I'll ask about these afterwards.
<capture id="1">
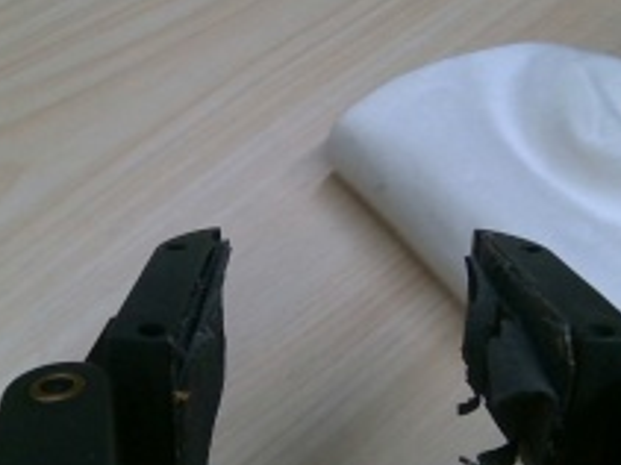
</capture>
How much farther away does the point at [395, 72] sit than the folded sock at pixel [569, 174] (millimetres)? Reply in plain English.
31 mm farther.
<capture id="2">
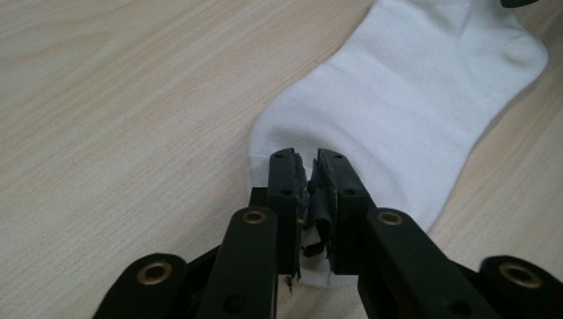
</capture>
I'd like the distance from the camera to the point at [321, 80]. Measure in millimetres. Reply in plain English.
Roughly 129 mm.
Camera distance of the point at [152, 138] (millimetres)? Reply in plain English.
The camera is 131 mm from the point at [152, 138].
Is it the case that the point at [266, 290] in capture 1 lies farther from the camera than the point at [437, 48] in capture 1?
No.
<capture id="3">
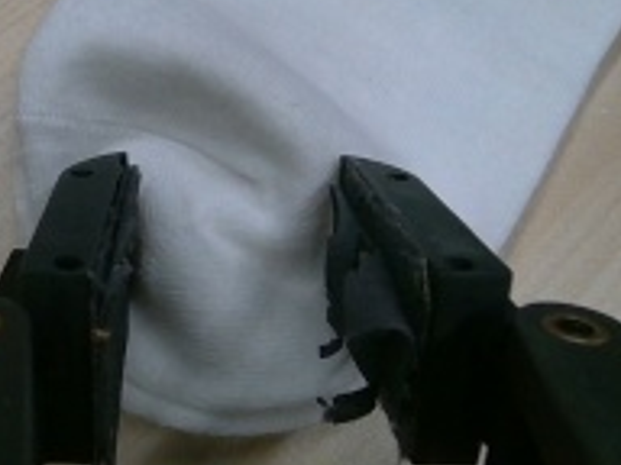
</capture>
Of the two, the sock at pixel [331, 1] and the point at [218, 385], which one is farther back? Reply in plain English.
Farther: the sock at pixel [331, 1]
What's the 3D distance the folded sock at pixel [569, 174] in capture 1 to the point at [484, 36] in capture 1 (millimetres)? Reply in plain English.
roughly 64 mm
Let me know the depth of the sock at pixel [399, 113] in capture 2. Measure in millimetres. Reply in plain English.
Depth: 129 mm.
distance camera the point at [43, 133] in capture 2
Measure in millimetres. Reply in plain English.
It's 128 mm away.
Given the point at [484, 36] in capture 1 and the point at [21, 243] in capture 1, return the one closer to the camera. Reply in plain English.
That would be the point at [21, 243] in capture 1.
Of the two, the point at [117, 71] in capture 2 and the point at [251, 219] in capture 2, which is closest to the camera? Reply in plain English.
The nearer one is the point at [251, 219] in capture 2.
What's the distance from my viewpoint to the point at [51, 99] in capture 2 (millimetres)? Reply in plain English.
I'd say 135 mm.
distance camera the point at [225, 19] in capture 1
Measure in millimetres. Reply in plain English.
Its depth is about 201 mm.
